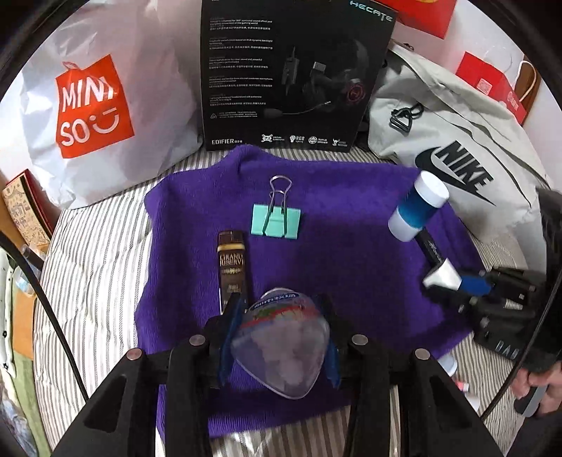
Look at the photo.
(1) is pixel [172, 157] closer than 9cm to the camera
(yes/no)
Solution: No.
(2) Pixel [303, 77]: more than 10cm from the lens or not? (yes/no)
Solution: Yes.
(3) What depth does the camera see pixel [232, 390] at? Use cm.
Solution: 12.1
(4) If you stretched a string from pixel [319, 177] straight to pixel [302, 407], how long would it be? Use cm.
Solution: 20.3
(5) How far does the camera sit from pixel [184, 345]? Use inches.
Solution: 2.8
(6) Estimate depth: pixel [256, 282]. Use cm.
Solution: 16.6
